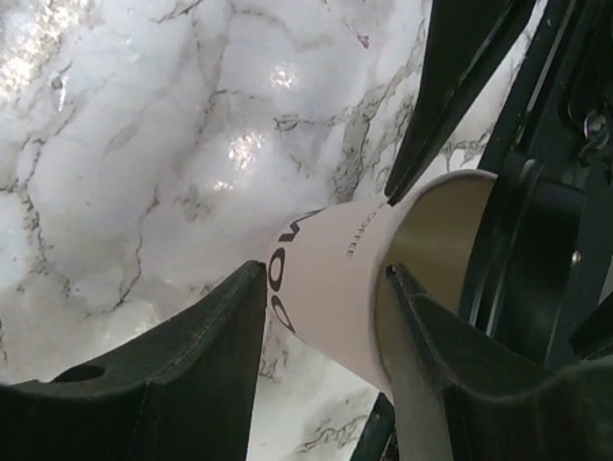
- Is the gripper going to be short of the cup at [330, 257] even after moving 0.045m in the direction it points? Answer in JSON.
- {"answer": false}
